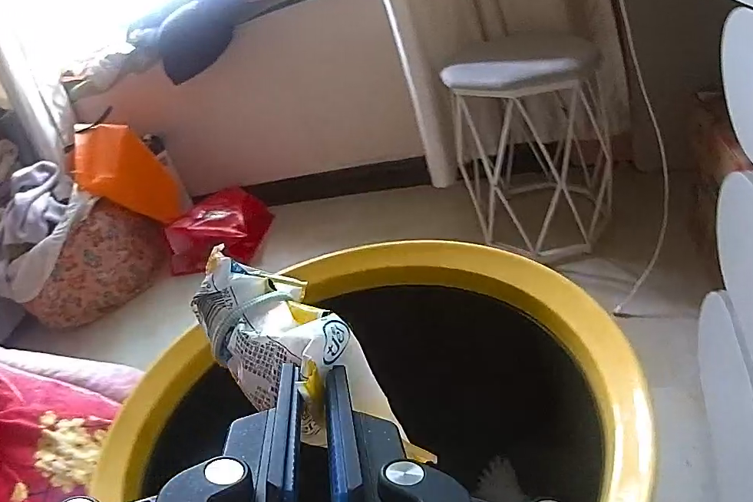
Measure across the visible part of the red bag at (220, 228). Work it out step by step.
Actual size ≈ 36.0 cm
Opposite edges: (167, 239), (272, 219)
Apparent size = sqrt((272 - 167)^2 + (239 - 219)^2) = 107 px
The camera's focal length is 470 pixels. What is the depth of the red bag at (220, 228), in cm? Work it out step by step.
Distance from the camera = focal length * actual size / apparent size = 470 * 36.0 / 107 = 158.1 cm
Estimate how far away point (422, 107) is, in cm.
100.9
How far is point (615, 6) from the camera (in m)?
0.815
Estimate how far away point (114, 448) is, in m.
0.227
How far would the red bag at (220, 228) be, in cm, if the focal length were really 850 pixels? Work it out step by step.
Distance from the camera = focal length * actual size / apparent size = 850 * 36.0 / 107 = 286.0 cm
